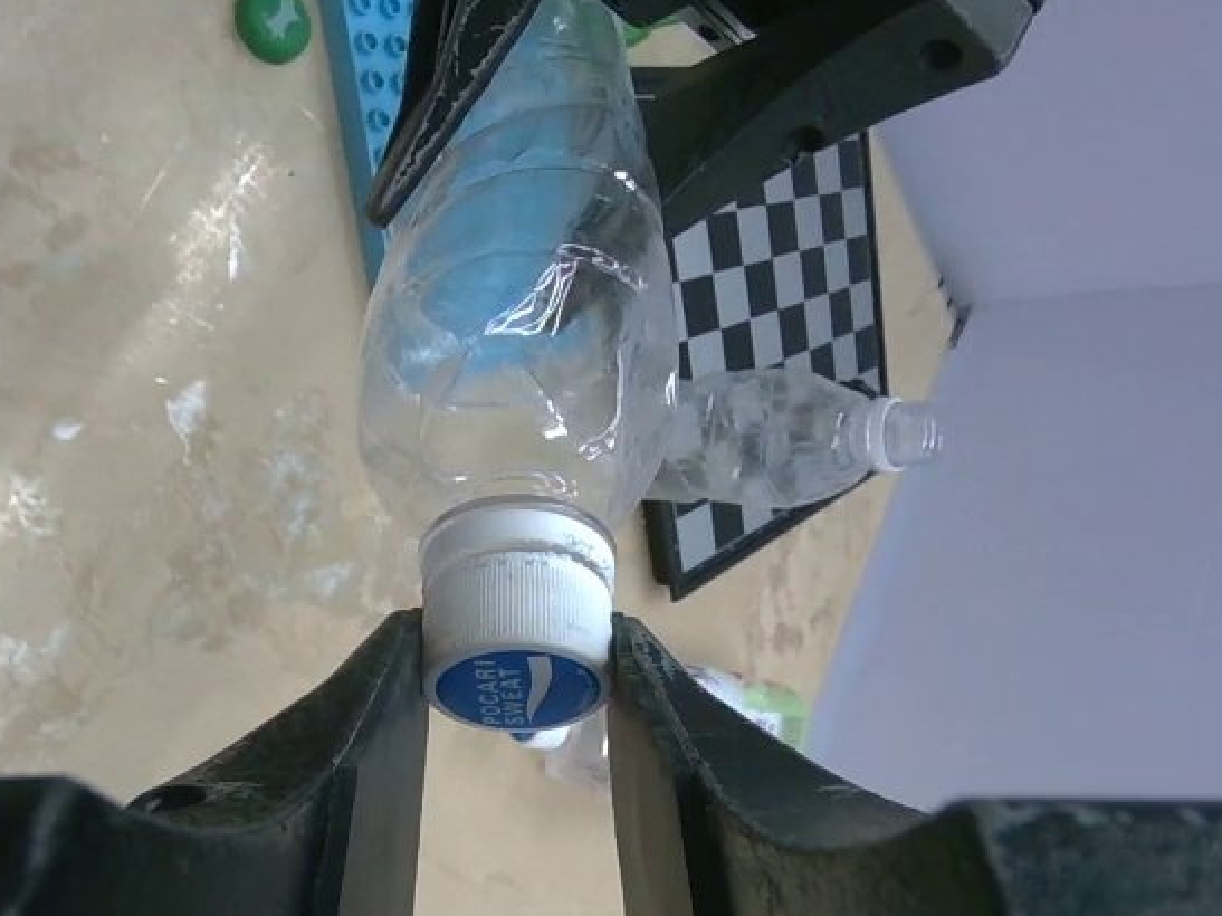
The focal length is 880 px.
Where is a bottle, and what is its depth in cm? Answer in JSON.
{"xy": [521, 358], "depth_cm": 14.4}
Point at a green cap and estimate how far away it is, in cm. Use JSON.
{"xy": [273, 23], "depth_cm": 35.6}
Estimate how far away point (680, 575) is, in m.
0.561
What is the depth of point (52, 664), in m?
0.332
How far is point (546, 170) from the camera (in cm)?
16.3
